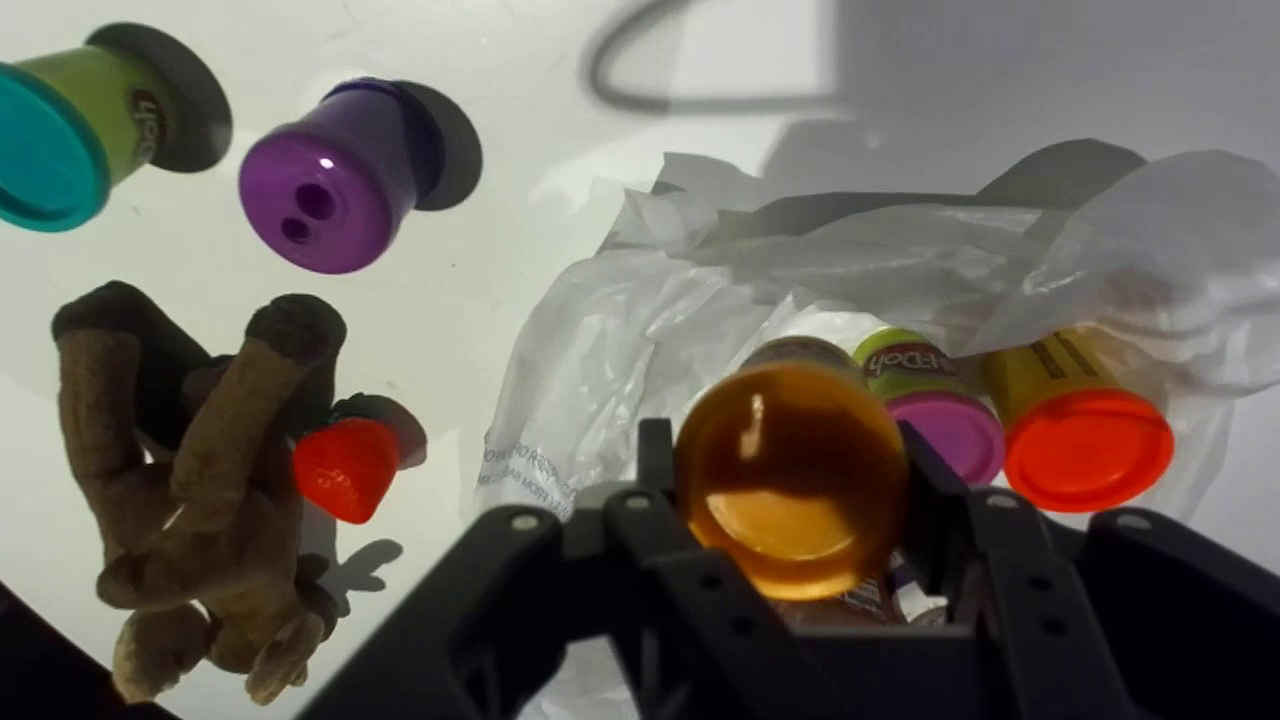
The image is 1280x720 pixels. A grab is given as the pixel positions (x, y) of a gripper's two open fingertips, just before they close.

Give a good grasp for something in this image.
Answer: [[265, 85], [431, 247]]

